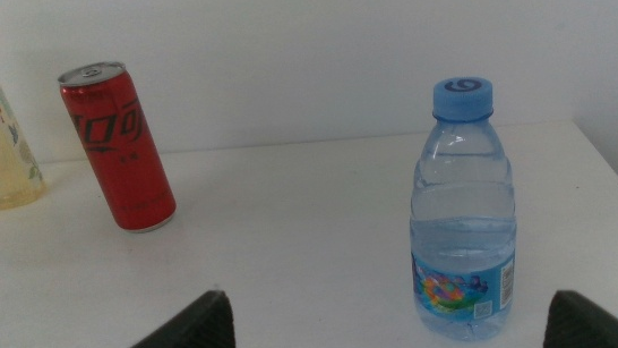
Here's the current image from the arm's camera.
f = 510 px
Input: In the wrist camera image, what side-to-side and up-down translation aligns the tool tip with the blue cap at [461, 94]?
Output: 4.1 cm right; 2.8 cm up
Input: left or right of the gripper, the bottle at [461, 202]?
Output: right
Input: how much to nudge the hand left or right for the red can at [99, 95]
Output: 22.3 cm left
